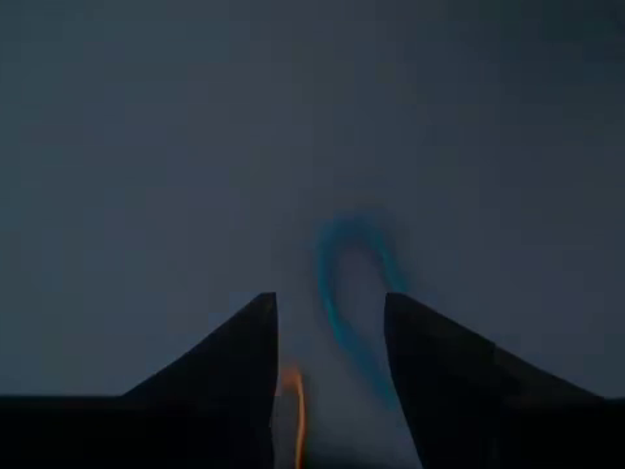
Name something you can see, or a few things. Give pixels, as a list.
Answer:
- blue band (356, 302)

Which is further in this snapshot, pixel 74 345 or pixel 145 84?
pixel 74 345

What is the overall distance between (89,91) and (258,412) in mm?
149

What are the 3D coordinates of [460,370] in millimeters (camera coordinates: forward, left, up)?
(68, -23, -22)

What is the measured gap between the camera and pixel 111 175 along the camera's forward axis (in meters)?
0.169

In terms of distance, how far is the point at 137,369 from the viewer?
7.11 inches

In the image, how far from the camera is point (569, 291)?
5.89 inches

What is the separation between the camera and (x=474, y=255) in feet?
0.501

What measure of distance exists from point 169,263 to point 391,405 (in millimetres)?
105

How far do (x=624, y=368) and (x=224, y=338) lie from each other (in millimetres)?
148

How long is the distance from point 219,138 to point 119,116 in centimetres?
4.3

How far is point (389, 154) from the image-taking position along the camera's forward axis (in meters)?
0.152

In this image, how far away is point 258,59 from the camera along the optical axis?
15.4 centimetres

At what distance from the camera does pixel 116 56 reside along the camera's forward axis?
0.162m

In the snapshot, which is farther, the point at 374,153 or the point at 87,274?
the point at 87,274

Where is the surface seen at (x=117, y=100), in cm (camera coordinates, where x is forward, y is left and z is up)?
(16.4, 7.7, 5.3)

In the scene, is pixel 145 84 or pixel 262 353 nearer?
pixel 262 353

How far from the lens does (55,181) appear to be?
0.173 metres
